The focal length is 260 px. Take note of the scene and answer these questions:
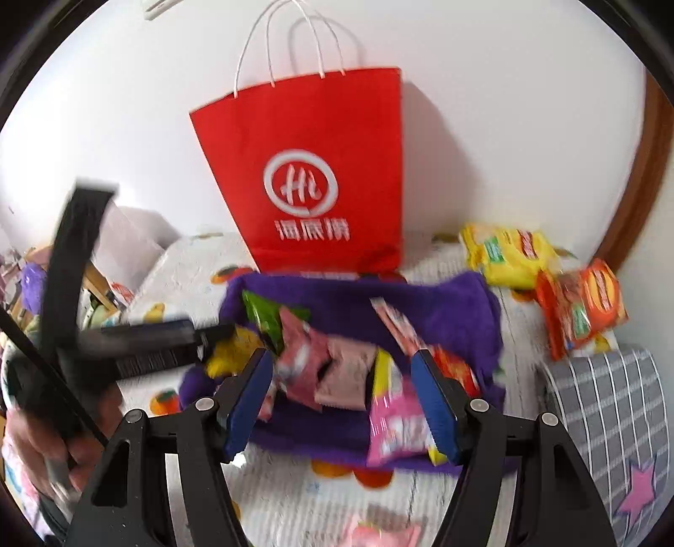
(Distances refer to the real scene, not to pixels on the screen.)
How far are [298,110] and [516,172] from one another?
332mm

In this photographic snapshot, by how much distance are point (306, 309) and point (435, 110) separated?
1.048 ft

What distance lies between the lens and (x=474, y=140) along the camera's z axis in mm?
292

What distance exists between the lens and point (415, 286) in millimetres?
312

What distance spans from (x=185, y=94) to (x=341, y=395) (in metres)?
0.484

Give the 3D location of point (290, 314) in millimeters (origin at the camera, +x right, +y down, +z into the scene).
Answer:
(-57, 30, 282)

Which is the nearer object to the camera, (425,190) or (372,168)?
(372,168)

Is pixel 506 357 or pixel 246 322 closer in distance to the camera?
pixel 506 357

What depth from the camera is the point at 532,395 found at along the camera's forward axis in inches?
8.84

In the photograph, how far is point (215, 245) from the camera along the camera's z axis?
479 millimetres

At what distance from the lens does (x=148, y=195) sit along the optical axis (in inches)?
17.35

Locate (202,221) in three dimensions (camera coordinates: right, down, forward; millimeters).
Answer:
(-300, -140, 488)

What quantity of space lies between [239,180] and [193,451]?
11.43 inches

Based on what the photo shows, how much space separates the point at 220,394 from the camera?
0.080 m

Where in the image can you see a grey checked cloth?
(607, 404)

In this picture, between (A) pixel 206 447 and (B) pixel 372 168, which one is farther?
(B) pixel 372 168

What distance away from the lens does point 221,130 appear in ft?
0.722

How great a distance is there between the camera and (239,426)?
0.072 meters

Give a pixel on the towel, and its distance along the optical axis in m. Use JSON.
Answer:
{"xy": [446, 306], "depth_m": 0.304}
